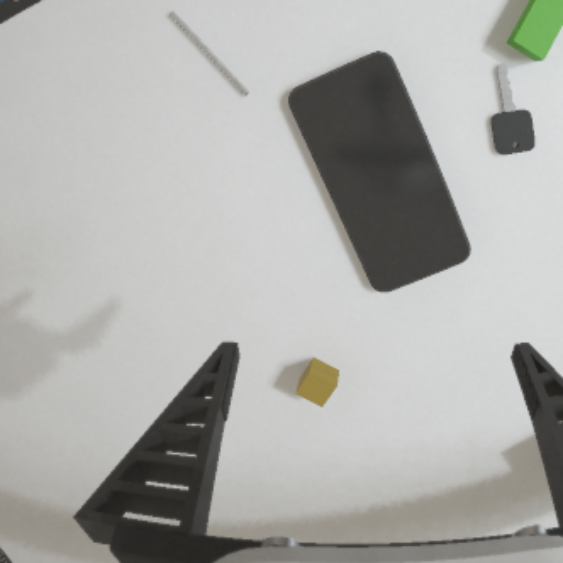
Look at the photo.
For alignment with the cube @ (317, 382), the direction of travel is left.
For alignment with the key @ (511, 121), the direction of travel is right.
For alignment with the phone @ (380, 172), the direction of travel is right.
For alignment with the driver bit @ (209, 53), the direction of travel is left.
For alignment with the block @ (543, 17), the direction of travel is right.
